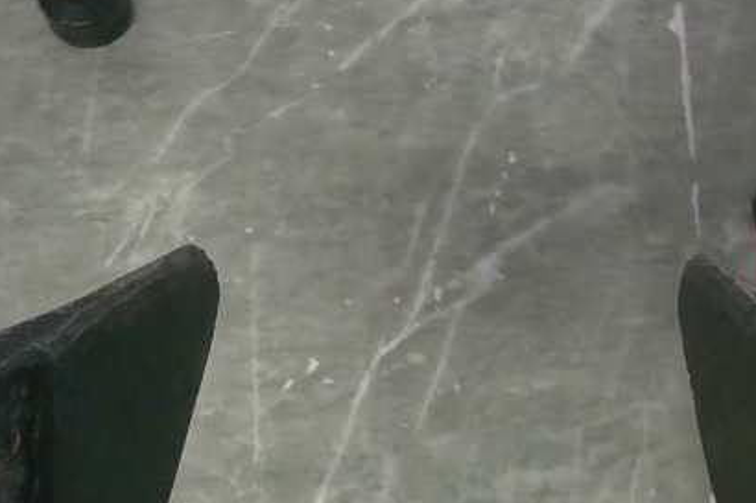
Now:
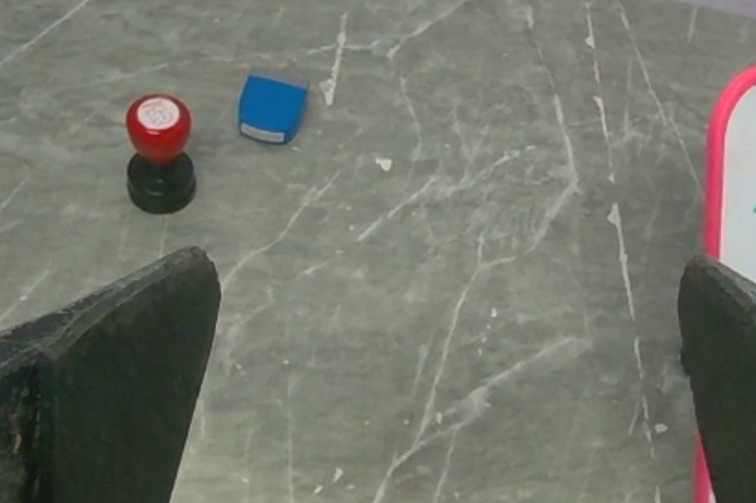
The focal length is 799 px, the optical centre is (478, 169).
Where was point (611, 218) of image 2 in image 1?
[672, 25]
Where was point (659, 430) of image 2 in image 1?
hidden
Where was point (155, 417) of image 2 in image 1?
on the gripper
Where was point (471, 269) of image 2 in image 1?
[484, 102]
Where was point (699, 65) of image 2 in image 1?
out of view
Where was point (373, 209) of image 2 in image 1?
[360, 27]
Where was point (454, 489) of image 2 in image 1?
[454, 380]
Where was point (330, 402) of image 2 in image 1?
[304, 278]
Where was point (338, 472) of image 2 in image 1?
[312, 364]
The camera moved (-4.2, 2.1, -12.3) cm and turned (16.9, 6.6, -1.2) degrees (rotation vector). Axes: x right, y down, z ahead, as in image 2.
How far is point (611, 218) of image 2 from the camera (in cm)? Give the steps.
In image 1: (672, 25)
Lens distortion: small
Without the rotation = (672, 25) rotated by (-16.9, -6.6, 1.2) degrees = (575, 266)
Shift in y = 266 - 218 = 48 px
Pixels from centre = 266 - 169 = 97 px
Depth = (focal length * move down - pixels from centre * move ahead) / shift = (799 * 2.1 - 97 * (-12.3)) / 48 = (1677.9 - (-1193.1)) / 48 = 2871 / 48 = 59.8 cm
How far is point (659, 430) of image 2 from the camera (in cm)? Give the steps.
In image 1: hidden, so can't triangulate
Depth by eye ≈ 50.4 cm
